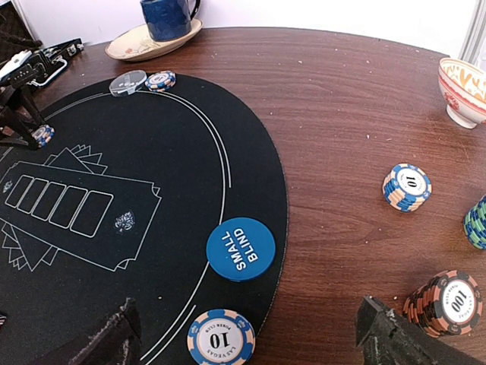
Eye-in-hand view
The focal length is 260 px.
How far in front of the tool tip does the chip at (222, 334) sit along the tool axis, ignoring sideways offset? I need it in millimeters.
Roughly 24 millimeters.
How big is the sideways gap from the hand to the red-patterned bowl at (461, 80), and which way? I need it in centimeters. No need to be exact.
About 30 centimeters to the right.
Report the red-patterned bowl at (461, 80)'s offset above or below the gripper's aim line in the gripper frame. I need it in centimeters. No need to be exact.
The gripper should go 11 centimeters up.
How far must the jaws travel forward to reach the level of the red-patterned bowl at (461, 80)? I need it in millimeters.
232 millimeters along the approach axis.
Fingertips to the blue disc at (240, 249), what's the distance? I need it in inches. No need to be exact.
I'd put it at 3 inches.
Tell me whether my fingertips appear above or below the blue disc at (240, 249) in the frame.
The fingertips appear below the blue disc at (240, 249) in the frame.
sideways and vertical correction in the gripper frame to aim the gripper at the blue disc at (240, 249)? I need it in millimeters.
Move the gripper 6 millimeters to the left and 27 millimeters down.
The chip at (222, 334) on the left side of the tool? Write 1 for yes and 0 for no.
1
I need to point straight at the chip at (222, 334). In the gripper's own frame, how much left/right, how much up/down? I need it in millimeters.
To line the gripper up with the chip at (222, 334) in its own frame, it should move 16 millimeters to the left and 51 millimeters down.
